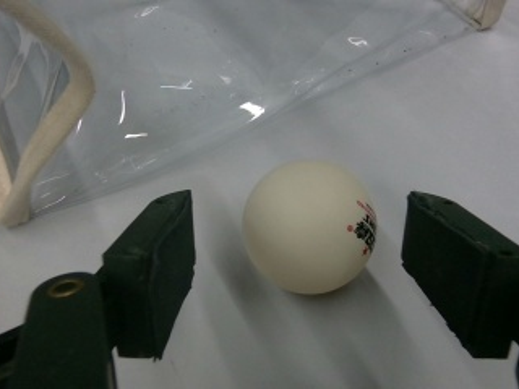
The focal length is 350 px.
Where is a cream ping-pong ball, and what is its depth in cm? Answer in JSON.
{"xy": [310, 214], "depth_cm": 9.1}
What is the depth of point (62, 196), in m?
0.131
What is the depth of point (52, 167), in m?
0.138
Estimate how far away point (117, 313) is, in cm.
6.4
